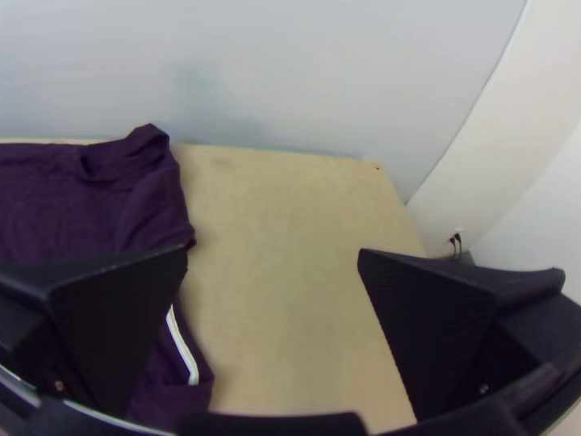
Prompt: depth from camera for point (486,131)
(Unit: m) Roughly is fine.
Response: about 0.63m

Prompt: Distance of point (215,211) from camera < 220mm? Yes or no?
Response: no

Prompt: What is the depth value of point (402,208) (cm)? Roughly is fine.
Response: about 46cm

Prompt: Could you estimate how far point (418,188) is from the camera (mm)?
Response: about 785mm

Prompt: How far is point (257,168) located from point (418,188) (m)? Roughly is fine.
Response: about 0.57m

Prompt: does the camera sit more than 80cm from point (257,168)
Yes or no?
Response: no

